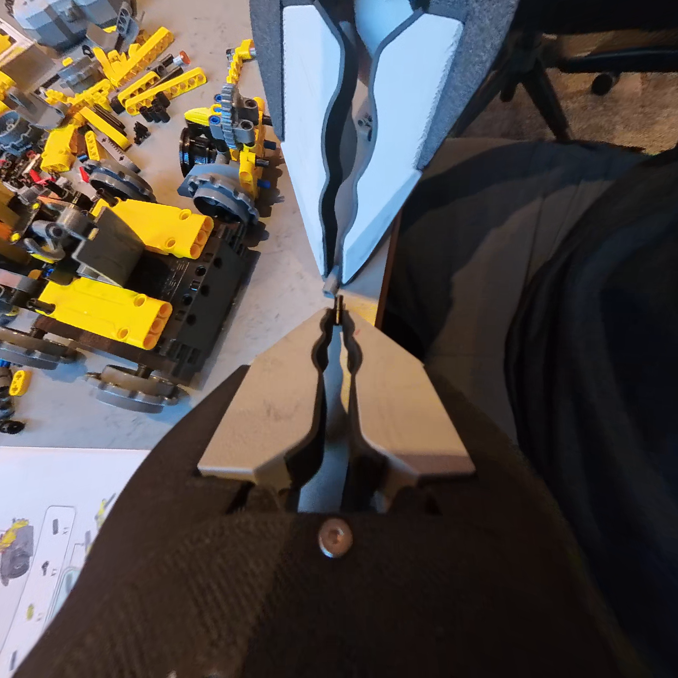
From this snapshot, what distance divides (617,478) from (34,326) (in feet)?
1.05

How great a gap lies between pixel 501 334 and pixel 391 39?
0.649 feet

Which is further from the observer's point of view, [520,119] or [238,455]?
[520,119]

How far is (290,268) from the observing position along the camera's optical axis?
0.17 m

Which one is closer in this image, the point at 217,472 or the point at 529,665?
the point at 529,665

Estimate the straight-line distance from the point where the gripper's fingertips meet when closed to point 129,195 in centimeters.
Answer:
15.4

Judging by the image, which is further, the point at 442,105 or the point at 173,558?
the point at 442,105

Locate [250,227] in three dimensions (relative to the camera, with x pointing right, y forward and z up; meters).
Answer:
(-0.057, 0.184, 0.072)

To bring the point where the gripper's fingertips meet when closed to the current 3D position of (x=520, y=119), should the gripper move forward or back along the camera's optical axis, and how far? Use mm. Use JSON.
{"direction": "forward", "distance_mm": 805}

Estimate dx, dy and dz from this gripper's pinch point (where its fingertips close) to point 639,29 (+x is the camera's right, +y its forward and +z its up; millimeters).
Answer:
(218, 54, 210)

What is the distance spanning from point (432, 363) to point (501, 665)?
213 millimetres

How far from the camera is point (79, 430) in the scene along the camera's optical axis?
0.537 ft

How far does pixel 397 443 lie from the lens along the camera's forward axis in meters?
0.07

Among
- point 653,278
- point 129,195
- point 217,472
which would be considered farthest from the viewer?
point 129,195

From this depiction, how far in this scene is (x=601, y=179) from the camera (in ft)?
0.78

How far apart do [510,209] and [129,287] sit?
0.29 metres

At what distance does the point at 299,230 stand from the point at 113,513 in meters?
0.16

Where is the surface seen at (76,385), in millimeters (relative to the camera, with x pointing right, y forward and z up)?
(-160, 173, -28)

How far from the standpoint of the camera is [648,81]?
92.4 cm

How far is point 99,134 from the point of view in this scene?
240 mm

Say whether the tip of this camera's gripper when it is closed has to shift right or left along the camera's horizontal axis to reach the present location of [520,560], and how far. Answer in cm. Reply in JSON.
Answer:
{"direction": "right", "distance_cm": 3.0}

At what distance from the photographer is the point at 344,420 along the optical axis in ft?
0.46

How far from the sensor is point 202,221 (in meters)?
0.14

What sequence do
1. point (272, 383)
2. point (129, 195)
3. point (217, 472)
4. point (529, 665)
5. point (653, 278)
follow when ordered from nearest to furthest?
point (529, 665) → point (217, 472) → point (272, 383) → point (653, 278) → point (129, 195)

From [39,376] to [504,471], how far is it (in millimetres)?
255

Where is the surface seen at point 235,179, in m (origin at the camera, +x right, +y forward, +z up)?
(-0.061, 0.169, 0.094)

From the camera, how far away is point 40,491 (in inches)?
6.13
